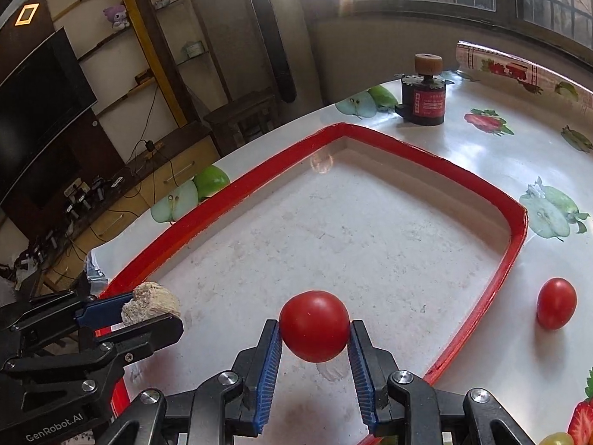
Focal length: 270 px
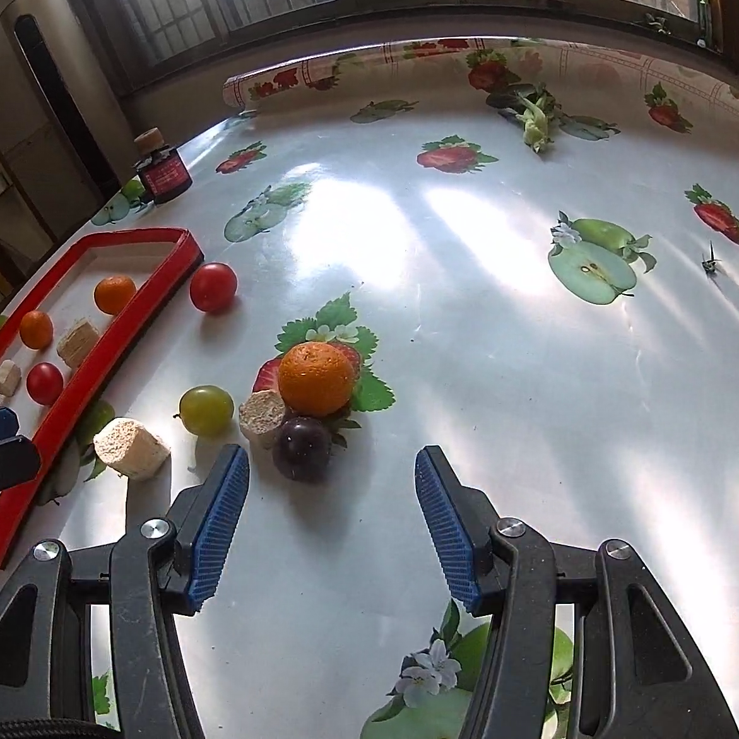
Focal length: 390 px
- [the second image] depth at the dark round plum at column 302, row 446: 15.3 centimetres.
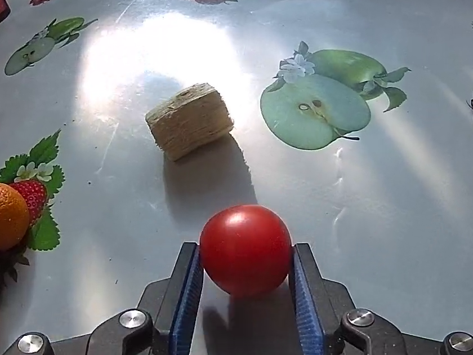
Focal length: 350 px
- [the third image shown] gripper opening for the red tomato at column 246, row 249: 3.1 centimetres.
